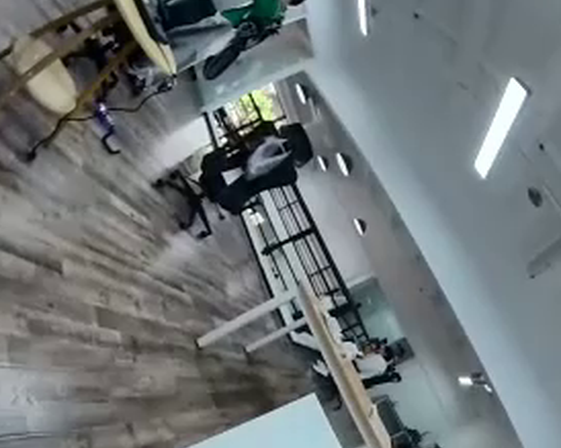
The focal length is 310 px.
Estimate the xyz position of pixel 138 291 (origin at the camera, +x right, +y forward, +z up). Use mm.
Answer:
(-703, 1511, -292)

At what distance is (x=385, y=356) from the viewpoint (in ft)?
13.297

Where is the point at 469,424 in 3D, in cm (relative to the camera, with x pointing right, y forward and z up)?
(288.7, 346.8, -304.8)

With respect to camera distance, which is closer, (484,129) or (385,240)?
(484,129)

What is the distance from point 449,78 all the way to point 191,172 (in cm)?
351.8

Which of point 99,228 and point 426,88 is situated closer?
point 99,228

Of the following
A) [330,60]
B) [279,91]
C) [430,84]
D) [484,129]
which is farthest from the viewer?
[279,91]

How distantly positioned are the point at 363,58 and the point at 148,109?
3.518 meters

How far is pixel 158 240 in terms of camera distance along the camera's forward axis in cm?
202.8

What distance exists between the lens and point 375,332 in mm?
4887

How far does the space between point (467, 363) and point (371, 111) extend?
4.361 m

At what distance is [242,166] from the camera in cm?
237.9

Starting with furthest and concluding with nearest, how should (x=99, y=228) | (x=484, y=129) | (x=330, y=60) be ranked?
(x=330, y=60) → (x=484, y=129) → (x=99, y=228)

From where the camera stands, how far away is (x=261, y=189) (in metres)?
2.462

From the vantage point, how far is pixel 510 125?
209.4cm

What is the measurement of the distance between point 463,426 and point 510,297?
7.696ft

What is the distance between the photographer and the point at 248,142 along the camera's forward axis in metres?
2.417

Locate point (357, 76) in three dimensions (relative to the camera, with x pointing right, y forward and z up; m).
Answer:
(1.136, 5.150, 2.499)

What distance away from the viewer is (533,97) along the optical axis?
2527 mm

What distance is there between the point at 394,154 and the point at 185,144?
278.9cm

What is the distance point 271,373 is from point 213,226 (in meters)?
1.637

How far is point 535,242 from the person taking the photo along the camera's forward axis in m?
2.994

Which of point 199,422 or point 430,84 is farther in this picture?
point 430,84
